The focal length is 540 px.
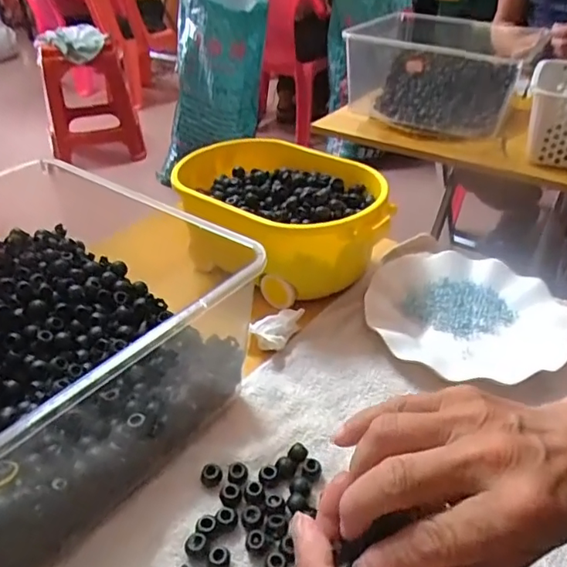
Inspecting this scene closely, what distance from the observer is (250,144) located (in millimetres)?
642

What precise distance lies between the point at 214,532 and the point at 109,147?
2118 mm

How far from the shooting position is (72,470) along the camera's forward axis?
0.32 metres

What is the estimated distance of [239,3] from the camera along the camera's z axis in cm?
147.8

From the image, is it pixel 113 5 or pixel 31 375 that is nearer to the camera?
pixel 31 375

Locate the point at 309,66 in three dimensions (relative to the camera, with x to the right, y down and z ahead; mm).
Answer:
(102, -852, 2112)

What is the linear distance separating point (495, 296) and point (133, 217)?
1748 mm

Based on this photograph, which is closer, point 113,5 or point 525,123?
point 525,123

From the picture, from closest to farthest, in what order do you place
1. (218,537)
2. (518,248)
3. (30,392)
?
(218,537)
(30,392)
(518,248)

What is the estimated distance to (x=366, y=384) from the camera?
46.5 cm

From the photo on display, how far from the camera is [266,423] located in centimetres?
43.4

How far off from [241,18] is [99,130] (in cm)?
93.9

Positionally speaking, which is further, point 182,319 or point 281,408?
point 281,408

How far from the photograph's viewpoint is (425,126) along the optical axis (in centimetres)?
99.6

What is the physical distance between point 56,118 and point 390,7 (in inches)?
51.00

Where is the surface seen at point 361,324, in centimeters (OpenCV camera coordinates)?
(7.6, 4.0, 52.0)

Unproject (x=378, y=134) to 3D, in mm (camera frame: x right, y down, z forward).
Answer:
(173, -272, 983)

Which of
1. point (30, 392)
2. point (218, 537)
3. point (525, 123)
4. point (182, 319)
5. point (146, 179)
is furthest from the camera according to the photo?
point (146, 179)

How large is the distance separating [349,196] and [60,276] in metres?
0.30

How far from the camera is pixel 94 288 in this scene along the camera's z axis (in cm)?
47.5

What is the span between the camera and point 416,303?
0.54 metres

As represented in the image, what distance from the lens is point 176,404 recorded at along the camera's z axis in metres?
0.39

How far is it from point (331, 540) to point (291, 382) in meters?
0.19
